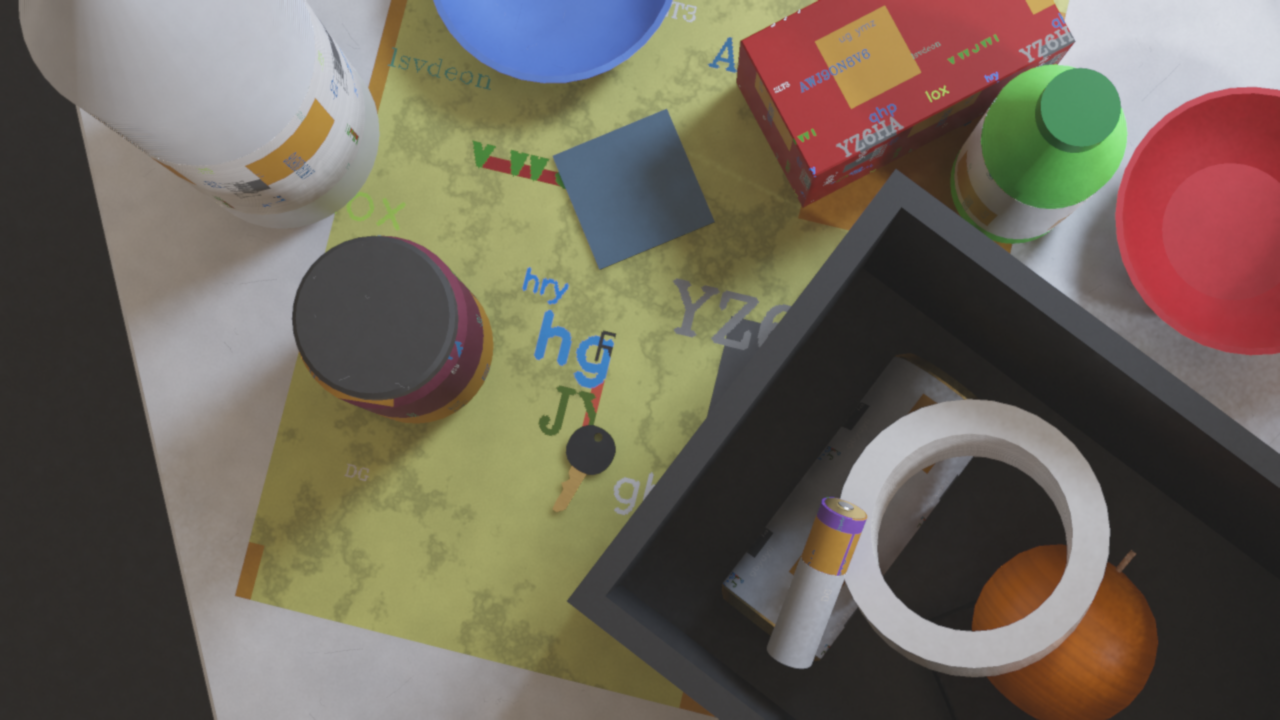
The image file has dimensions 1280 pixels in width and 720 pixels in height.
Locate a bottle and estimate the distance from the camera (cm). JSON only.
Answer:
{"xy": [1039, 152], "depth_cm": 76.3}

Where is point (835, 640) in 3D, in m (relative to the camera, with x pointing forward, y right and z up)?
(0.880, 0.087, -0.125)

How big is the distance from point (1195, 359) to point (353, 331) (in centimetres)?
38.2

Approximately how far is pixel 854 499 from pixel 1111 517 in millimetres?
176

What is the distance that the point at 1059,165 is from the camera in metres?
0.764

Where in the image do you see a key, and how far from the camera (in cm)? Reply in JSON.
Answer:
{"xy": [585, 460], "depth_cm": 89.0}

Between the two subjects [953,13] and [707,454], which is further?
[953,13]

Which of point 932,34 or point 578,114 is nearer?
point 932,34

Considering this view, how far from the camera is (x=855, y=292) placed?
2.932 feet

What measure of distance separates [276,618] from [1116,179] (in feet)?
1.410

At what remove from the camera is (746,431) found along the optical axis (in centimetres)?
89.0

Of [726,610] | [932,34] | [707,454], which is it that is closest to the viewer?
[707,454]

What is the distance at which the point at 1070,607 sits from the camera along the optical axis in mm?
739

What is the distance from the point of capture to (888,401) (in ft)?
2.765

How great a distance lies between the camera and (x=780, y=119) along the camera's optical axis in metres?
0.830

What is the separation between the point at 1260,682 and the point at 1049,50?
0.295 m

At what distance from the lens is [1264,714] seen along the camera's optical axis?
34.35 inches

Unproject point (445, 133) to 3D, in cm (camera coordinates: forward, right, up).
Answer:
(90.8, -9.0, 10.4)

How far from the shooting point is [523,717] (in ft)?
2.900
